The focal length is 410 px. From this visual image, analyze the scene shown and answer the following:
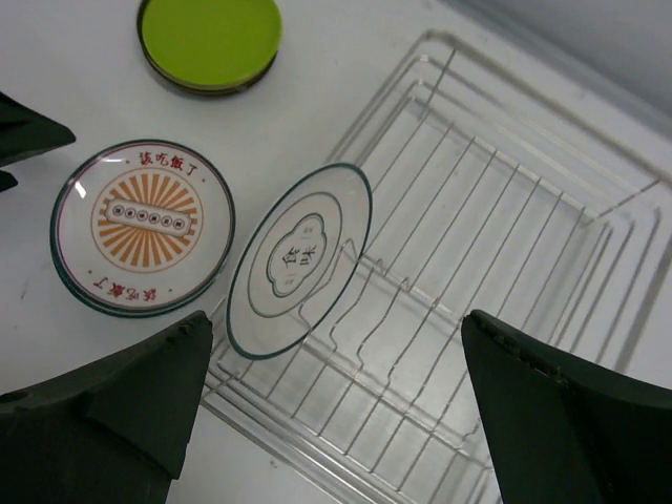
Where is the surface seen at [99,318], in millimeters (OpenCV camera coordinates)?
(-229, 60, 407)

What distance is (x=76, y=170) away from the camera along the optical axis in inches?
16.56

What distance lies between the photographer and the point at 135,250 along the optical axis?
0.421 m

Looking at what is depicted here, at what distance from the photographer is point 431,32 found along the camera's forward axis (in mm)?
528

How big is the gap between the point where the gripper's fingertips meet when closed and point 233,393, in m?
0.294

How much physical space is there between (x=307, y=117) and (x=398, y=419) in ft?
1.122

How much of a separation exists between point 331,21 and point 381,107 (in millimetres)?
131

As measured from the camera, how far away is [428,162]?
484 millimetres

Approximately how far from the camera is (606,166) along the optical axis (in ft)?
1.664

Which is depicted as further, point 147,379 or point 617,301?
point 617,301

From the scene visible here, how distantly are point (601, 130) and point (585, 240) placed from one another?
0.155 meters

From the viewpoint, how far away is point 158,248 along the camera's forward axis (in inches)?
16.66

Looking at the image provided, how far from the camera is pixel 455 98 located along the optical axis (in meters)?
0.508

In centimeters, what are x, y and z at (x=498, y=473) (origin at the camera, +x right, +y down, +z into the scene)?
(4.7, 6.1, 11.7)

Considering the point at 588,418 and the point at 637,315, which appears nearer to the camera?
the point at 588,418

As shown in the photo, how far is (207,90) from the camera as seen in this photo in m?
0.460

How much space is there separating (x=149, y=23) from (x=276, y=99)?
0.504 feet

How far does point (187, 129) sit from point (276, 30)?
0.490 ft

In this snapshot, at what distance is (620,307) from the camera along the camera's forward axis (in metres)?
0.464

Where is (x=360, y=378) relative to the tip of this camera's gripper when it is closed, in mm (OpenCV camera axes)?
(28, 97, 265)

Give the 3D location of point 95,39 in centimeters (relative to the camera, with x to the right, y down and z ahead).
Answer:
(-27.3, -25.0, 47.6)

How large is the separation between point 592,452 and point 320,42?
1.733 feet

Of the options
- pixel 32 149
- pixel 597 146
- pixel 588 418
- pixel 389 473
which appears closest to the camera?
pixel 588 418

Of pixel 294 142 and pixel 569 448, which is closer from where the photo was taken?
pixel 569 448

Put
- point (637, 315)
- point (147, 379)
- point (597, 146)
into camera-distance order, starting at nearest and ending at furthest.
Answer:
point (147, 379) < point (637, 315) < point (597, 146)

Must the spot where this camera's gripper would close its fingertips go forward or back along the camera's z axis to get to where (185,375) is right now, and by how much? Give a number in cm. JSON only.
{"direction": "back", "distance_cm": 2.5}

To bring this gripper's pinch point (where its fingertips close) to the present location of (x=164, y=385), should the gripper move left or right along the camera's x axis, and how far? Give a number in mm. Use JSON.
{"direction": "left", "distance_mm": 43}
